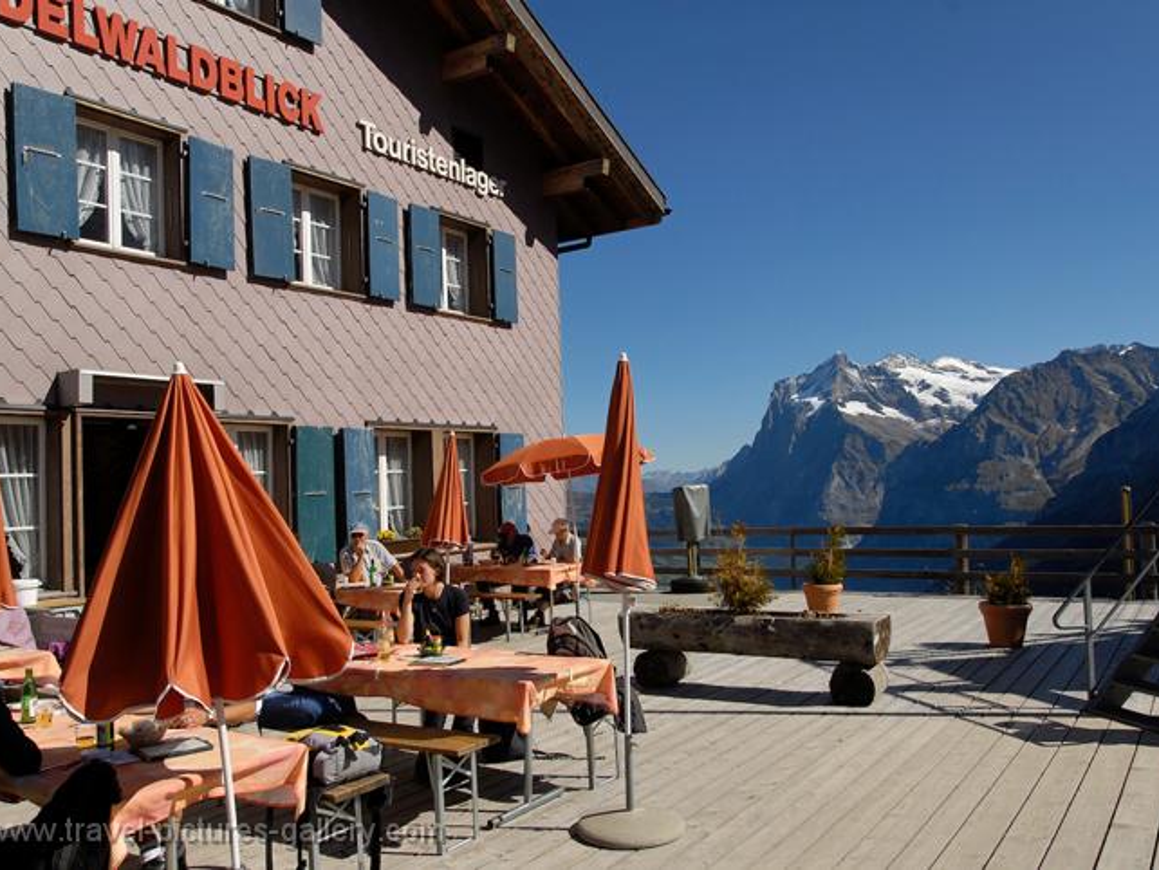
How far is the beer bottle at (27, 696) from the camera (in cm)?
467.6
